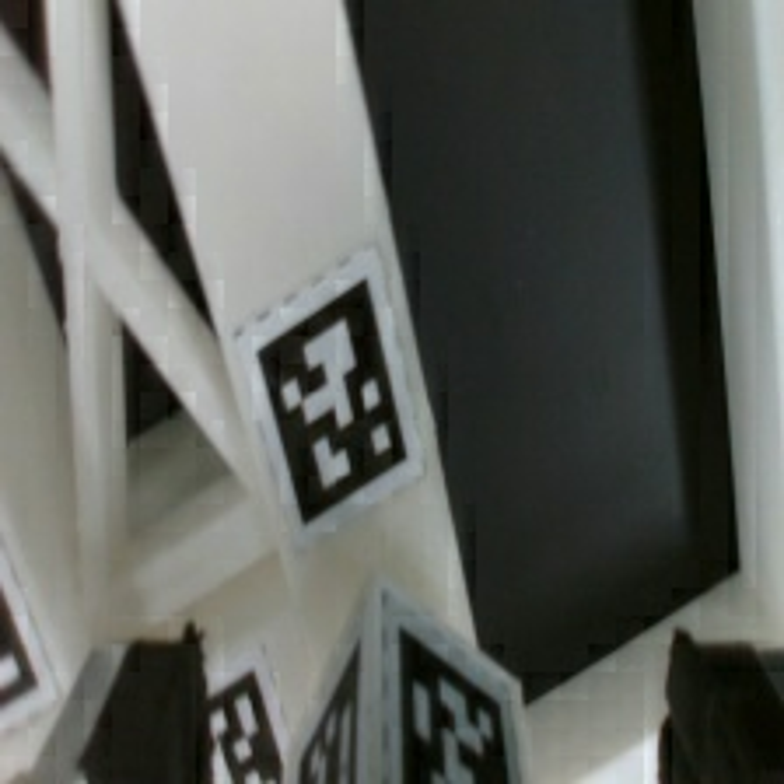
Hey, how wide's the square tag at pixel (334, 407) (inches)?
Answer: Around 1.0 in across.
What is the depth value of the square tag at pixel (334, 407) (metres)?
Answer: Around 0.097 m.
